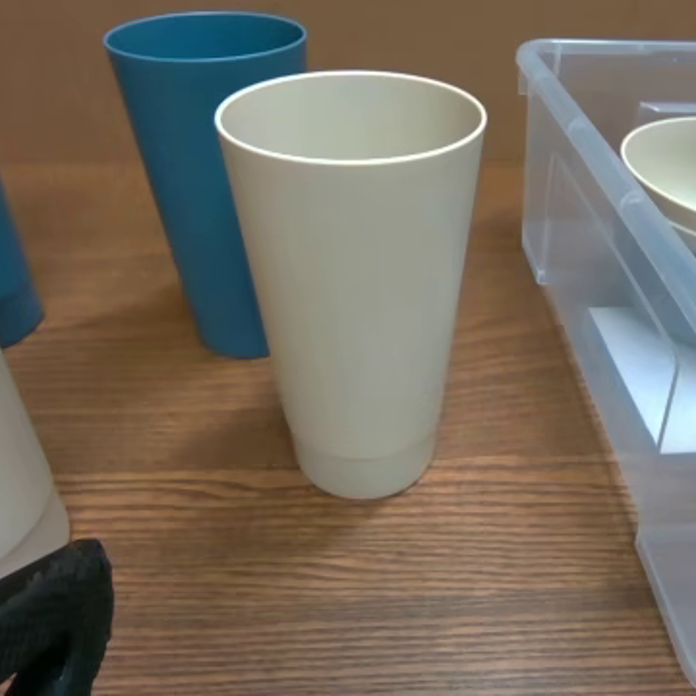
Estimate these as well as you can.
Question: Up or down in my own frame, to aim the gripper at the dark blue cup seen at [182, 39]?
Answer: up

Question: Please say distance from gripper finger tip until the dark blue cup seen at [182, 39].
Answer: approximately 31.0 cm

